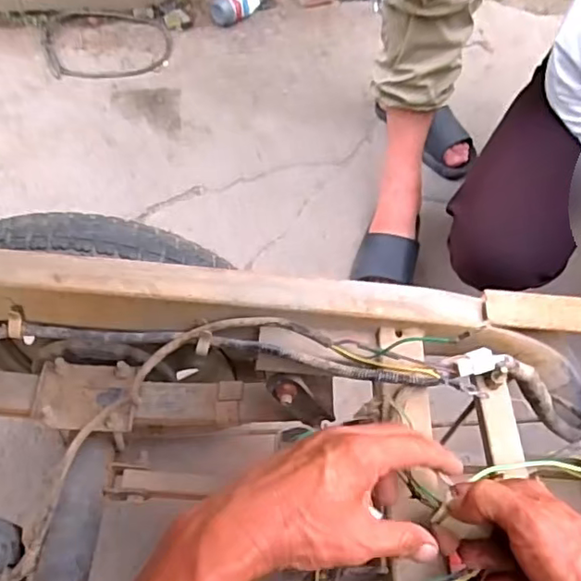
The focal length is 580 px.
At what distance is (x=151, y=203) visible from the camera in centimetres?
117.5

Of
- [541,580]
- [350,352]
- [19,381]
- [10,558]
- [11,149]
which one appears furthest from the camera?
[11,149]

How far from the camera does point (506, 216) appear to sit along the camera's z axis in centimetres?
85.9

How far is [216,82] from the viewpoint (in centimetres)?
135.7

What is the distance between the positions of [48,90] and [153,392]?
0.960m

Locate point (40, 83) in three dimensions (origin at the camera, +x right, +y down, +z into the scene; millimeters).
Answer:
(-560, -458, 1334)

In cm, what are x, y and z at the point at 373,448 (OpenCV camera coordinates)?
(5.1, 9.7, 35.1)

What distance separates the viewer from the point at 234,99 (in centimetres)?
133.4

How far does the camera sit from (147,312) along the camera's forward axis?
0.513 meters

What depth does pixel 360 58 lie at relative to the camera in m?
1.432

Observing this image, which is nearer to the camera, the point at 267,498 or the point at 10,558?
the point at 267,498

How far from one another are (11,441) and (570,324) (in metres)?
0.804

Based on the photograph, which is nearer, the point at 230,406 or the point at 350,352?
the point at 350,352

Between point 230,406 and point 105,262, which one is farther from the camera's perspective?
point 230,406

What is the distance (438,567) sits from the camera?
0.406m

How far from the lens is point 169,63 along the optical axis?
4.554 feet

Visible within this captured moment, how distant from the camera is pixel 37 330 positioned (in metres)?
0.528

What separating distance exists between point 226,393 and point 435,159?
803mm

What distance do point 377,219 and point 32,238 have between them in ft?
2.209

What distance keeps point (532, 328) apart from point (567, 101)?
0.453m

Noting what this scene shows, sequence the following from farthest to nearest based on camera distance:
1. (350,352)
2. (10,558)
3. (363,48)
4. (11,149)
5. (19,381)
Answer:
(363,48)
(11,149)
(19,381)
(10,558)
(350,352)

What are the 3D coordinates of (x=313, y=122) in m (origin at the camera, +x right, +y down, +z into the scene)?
(0.048, -0.361, 1.313)

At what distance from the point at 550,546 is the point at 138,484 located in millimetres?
459
